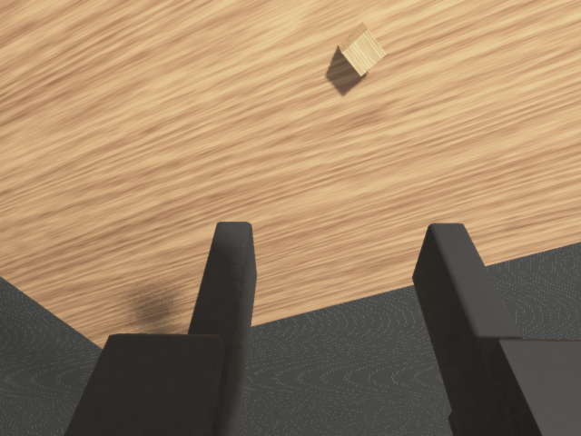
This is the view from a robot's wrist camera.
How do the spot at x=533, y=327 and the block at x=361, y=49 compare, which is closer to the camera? the block at x=361, y=49
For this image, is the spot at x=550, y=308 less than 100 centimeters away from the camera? no
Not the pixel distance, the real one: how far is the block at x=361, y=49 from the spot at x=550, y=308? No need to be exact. around 200 centimeters
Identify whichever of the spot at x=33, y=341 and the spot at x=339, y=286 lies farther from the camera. the spot at x=33, y=341
